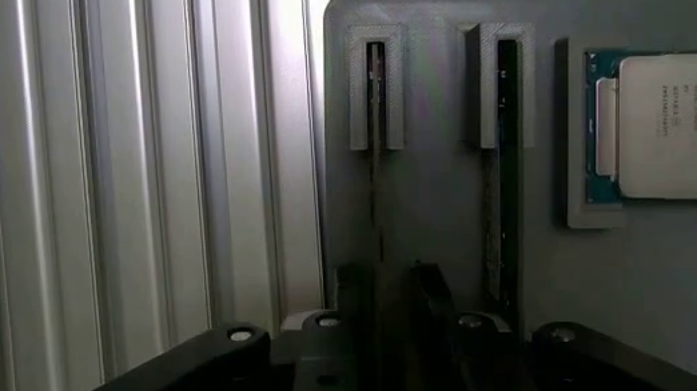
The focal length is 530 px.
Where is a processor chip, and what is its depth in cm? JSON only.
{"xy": [684, 104], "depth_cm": 15.1}
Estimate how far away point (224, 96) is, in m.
0.181
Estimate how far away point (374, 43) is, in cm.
14.7
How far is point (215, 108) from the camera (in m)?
0.183
